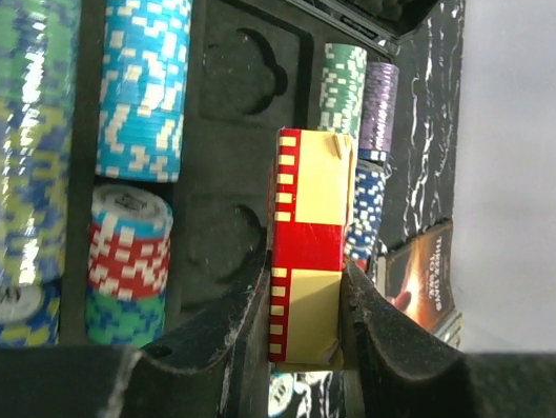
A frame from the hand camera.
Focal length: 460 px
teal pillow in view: 0
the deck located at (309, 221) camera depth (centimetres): 13
